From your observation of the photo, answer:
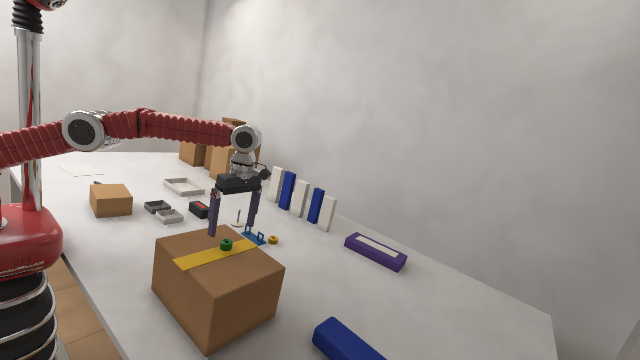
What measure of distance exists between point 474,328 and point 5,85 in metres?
3.389

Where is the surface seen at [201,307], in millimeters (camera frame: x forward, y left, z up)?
(703, 295, -317)

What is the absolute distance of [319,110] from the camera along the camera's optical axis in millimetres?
2325

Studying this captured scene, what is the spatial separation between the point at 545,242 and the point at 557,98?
2.485ft

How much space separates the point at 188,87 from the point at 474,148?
2.976m

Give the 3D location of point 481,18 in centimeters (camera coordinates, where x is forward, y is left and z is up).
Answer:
(162.0, -92.6, 92.6)

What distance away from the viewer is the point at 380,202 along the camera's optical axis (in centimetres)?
206.5

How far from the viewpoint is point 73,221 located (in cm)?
113.6

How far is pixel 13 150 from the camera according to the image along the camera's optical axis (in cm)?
73.0

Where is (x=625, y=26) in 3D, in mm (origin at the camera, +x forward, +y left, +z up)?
(1295, -1400, 703)

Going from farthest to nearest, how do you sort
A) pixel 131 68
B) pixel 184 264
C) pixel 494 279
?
1. pixel 131 68
2. pixel 494 279
3. pixel 184 264

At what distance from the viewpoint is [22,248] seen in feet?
2.697

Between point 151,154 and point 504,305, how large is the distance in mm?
2495

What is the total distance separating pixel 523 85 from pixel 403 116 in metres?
0.667

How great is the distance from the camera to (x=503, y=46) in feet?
5.148

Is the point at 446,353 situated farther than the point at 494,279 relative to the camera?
No

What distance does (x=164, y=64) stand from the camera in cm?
293.3

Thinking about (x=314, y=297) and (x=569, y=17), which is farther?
(x=569, y=17)

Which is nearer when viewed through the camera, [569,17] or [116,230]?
[116,230]

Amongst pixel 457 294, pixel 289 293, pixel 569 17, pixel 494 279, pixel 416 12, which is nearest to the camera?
pixel 289 293

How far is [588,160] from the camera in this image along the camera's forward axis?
4.590ft

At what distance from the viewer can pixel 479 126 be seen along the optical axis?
166.3 centimetres

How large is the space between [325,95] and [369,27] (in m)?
0.575
